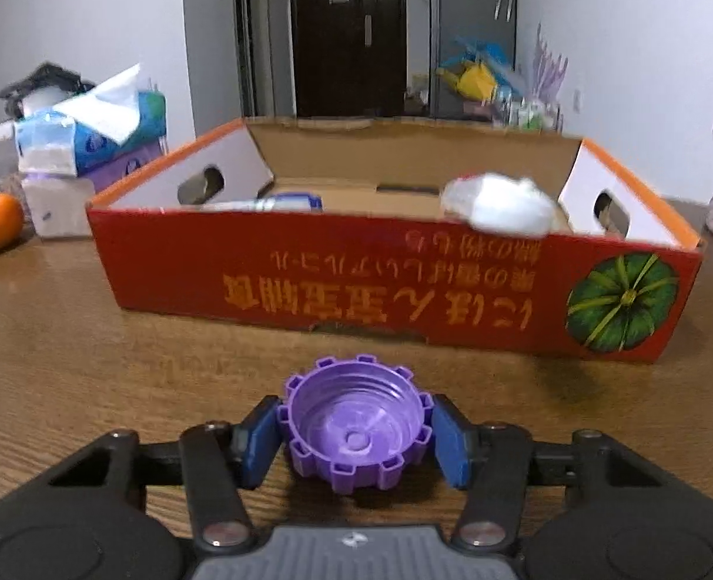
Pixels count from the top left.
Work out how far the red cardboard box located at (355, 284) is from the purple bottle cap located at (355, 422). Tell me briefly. Estimated: 8.2 cm.
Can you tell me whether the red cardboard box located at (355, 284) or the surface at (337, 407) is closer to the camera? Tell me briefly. the surface at (337, 407)
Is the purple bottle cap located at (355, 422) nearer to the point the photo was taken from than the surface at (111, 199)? Yes
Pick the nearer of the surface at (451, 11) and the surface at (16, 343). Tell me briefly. The surface at (16, 343) is closest.
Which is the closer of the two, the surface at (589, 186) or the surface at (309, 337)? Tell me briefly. The surface at (309, 337).
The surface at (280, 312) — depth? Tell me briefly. 22.9 cm or so.
